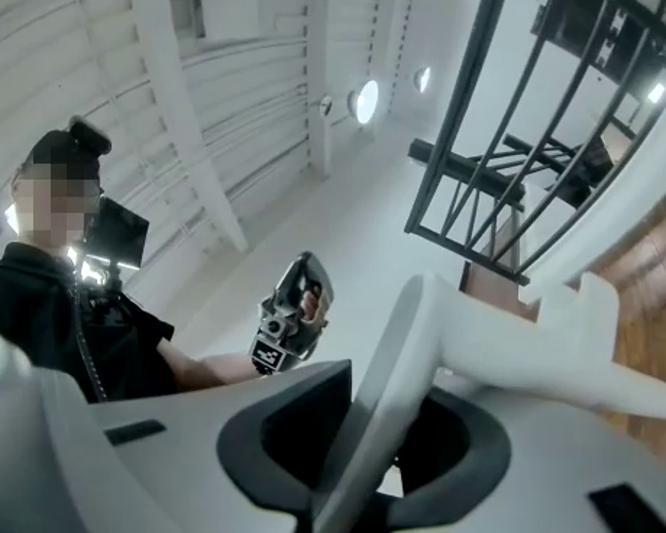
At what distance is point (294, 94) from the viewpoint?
2.333 meters

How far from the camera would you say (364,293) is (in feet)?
8.109

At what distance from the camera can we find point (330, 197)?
3.190m

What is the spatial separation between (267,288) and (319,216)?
3.972 ft

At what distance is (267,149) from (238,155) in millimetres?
437

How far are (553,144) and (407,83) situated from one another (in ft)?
10.704

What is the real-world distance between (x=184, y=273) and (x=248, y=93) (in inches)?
82.28

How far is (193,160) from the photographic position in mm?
1587

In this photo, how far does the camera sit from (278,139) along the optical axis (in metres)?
2.594

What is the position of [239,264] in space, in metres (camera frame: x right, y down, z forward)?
(-1.152, -0.021, 2.652)

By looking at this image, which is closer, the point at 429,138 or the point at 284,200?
the point at 284,200

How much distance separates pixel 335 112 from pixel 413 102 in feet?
7.321

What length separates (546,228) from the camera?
1.190 metres

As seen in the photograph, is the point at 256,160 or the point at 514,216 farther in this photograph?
the point at 256,160

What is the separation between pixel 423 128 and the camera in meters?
4.240

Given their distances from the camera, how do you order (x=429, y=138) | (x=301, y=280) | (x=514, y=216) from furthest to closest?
(x=429, y=138)
(x=514, y=216)
(x=301, y=280)

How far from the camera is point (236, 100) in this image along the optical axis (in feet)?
6.019

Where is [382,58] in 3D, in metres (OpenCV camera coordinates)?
(0.753, -3.675, 2.874)

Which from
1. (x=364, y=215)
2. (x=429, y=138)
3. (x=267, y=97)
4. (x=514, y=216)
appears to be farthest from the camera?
(x=429, y=138)

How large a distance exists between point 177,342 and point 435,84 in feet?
20.106

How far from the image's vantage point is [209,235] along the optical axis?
8.086 ft

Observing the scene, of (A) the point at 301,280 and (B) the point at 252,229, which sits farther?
(B) the point at 252,229

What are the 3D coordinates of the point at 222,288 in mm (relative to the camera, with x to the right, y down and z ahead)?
(-1305, 268, 2498)
